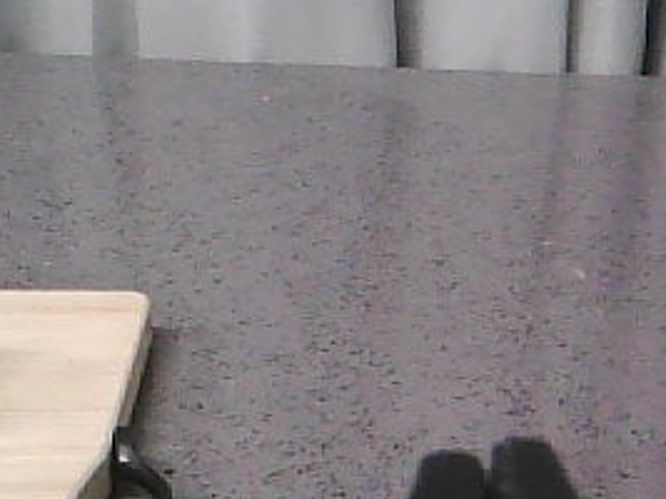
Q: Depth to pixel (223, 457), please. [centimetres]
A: 41.1
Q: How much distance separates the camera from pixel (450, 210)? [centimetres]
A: 58.7
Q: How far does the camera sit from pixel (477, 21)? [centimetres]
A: 76.9
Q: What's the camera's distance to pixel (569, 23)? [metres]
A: 0.770
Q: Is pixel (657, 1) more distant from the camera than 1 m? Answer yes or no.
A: no
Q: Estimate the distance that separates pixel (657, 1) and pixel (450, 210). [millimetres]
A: 281
